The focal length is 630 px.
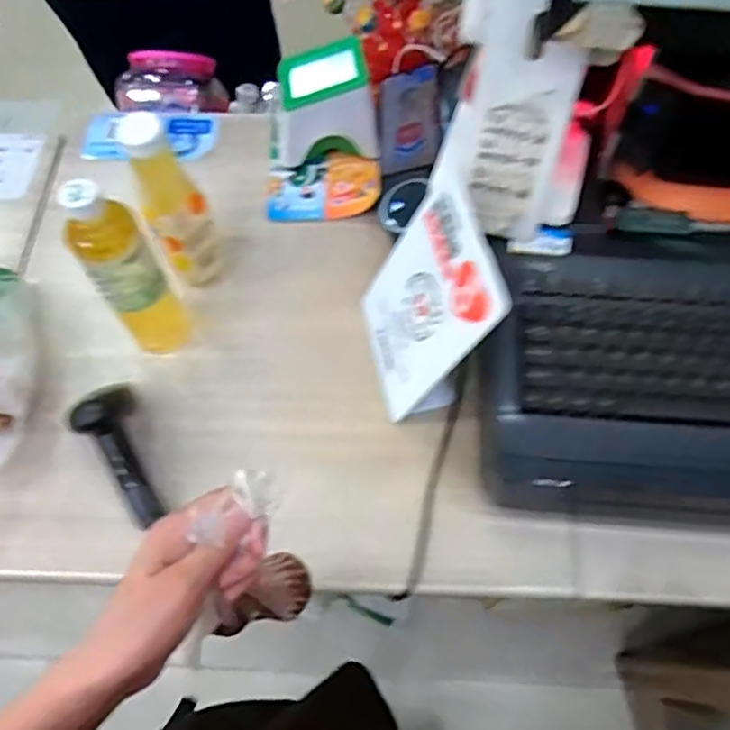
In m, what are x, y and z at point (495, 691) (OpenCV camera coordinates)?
(0.256, 0.643, 1.245)

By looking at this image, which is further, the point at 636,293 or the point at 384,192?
the point at 384,192

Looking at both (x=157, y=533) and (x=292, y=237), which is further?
(x=292, y=237)

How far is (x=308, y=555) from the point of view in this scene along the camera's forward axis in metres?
0.575

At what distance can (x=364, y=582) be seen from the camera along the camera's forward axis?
56.3 cm

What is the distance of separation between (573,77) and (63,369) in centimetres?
55.5

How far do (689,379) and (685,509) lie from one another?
11.4 cm

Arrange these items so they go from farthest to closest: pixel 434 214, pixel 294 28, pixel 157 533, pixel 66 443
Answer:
pixel 294 28 > pixel 66 443 > pixel 434 214 > pixel 157 533

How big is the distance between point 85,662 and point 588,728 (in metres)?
1.207

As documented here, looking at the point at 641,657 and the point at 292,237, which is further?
the point at 641,657

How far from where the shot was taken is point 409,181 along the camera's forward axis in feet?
2.312

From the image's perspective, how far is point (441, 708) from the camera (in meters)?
1.228

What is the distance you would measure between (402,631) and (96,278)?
0.916 metres

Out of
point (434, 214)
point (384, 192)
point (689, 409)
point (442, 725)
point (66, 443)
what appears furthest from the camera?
point (442, 725)

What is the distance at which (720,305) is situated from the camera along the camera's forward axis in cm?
51.9

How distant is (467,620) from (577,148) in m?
0.940

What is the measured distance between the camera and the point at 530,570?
576 mm

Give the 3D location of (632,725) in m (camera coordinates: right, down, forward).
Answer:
(0.516, 0.697, 1.220)

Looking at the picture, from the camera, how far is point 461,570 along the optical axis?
0.576 metres

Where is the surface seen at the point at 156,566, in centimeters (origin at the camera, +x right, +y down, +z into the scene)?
(-11.5, 11.1, 35.0)

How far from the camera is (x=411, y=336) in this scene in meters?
0.603

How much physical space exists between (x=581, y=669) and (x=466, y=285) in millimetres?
1057

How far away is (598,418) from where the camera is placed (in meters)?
0.503
